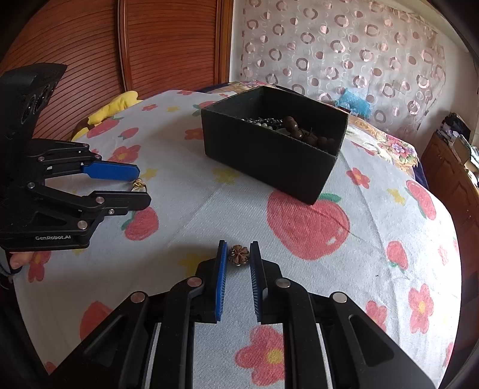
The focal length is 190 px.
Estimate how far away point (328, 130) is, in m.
0.21
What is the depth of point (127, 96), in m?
0.47
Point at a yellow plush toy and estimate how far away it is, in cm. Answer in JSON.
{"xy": [120, 105], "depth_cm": 46.0}
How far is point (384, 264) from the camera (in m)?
0.12
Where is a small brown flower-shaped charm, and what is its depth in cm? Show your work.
Pixel: (239, 255)
Opposite edges: (236, 265), (241, 245)
Size in the image = sqrt((241 - 236)^2 + (265 - 245)^2) = 21 px
Real size ≈ 1.4 cm
Distance from the camera = focal length * real size / size in the image = 190 * 1.4 / 21 = 12.7 cm
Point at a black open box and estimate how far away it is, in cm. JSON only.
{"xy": [269, 162], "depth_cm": 15.5}
